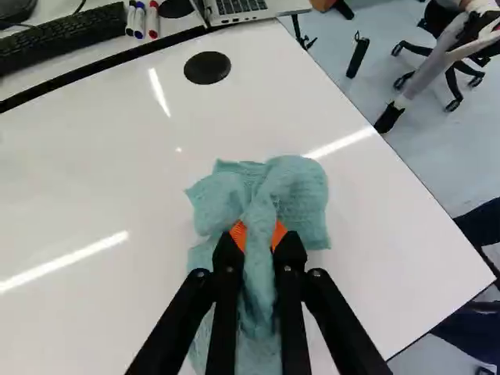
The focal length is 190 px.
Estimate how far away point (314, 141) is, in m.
0.291
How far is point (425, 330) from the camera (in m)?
0.200
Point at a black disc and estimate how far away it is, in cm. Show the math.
Pixel: (207, 68)
Opposite edges: (184, 68), (230, 68)
Apparent span = 230 - 184 = 46 px
Real span ~ 8.9 cm
Distance = focal length * real span / apparent span = 190 * 8.9 / 46 = 36.8 cm
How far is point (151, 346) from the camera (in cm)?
8.5
